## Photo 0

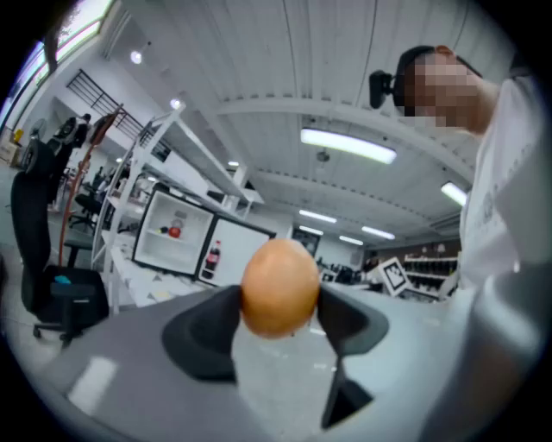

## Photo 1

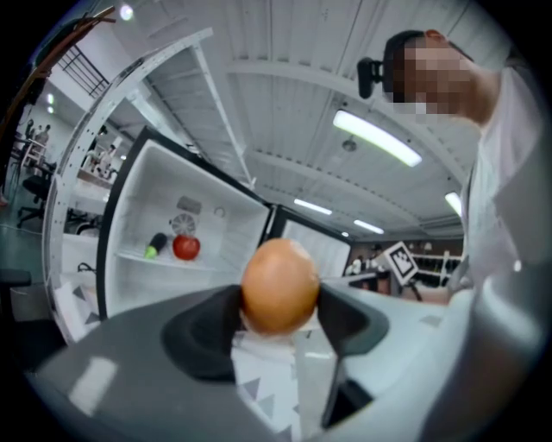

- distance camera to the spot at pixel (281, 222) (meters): 0.41
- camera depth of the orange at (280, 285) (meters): 0.07
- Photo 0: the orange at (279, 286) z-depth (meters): 0.07
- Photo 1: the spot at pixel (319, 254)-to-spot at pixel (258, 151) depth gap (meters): 2.24
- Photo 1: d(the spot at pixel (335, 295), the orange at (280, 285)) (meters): 0.03
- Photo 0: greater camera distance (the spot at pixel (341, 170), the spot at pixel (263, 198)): spot at pixel (263, 198)
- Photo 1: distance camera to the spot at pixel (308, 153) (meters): 2.32
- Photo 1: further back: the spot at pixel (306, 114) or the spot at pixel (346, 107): spot at pixel (306, 114)
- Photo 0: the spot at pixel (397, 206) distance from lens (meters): 2.41
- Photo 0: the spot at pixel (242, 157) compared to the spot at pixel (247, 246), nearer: spot at pixel (247, 246)
